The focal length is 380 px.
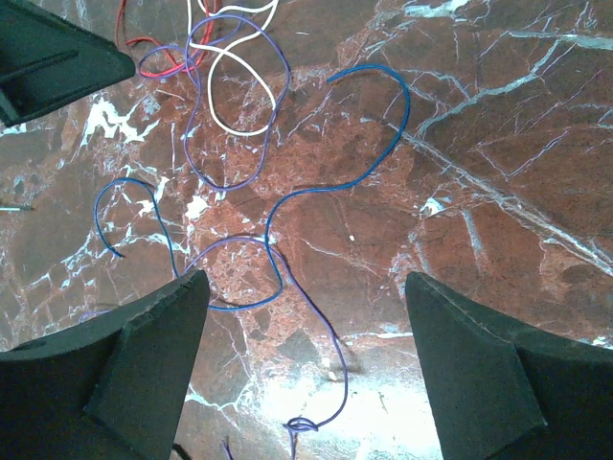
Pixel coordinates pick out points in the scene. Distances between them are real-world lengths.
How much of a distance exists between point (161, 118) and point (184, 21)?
0.244ft

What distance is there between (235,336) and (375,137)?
6.68 inches

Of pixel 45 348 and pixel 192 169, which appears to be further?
pixel 192 169

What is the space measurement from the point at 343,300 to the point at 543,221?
0.119 meters

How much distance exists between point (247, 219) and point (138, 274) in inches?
4.63

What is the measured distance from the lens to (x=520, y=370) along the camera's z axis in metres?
0.070

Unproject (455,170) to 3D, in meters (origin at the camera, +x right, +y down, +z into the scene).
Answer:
(0.081, -0.035, 0.208)

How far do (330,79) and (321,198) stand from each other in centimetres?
7.6

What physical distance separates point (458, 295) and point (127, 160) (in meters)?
0.291

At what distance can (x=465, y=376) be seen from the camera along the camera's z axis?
94mm

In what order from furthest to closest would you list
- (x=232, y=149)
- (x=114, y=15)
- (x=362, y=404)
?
(x=114, y=15) > (x=232, y=149) > (x=362, y=404)

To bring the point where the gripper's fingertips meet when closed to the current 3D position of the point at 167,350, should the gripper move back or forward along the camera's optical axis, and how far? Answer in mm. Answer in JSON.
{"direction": "back", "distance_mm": 41}

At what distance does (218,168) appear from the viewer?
27.4 centimetres

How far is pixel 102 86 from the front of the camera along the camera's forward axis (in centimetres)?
24.5

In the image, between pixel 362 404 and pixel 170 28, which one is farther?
pixel 170 28

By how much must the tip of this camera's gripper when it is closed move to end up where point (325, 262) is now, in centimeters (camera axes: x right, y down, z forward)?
(1.6, 0.1, 9.3)

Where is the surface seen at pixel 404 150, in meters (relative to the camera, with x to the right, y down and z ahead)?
(0.056, -0.048, 0.219)

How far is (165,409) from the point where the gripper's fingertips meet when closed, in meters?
0.064

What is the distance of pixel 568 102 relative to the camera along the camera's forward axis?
0.185 m

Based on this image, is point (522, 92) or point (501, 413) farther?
point (522, 92)

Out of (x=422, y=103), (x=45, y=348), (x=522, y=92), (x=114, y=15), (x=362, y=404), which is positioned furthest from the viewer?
(x=114, y=15)

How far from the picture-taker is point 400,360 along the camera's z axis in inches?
8.82

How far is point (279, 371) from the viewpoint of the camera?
0.259 metres

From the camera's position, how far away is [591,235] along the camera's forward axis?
0.183 meters

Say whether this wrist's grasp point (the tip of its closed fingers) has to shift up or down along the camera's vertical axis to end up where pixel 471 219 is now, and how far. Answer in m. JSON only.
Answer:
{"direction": "up", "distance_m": 0.025}

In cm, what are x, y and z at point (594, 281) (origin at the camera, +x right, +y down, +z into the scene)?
(14.1, 2.4, 18.3)

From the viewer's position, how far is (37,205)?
1.199 feet
